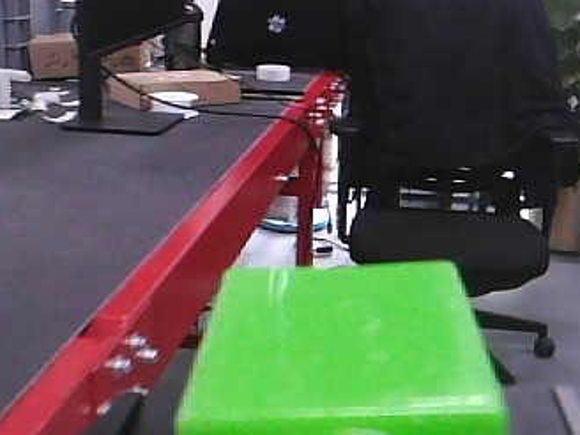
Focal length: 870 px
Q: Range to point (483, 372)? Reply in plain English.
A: Point (483, 372) sits about 90 mm away.
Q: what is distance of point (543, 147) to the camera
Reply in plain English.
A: About 2266 mm from the camera.
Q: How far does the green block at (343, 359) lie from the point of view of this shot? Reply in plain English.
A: Around 92 mm.
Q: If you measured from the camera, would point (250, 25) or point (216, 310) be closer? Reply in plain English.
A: Point (216, 310) is closer.
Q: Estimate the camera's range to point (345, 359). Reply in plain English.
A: 92 mm.
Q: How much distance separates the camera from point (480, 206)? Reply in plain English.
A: Maybe 2547 mm.
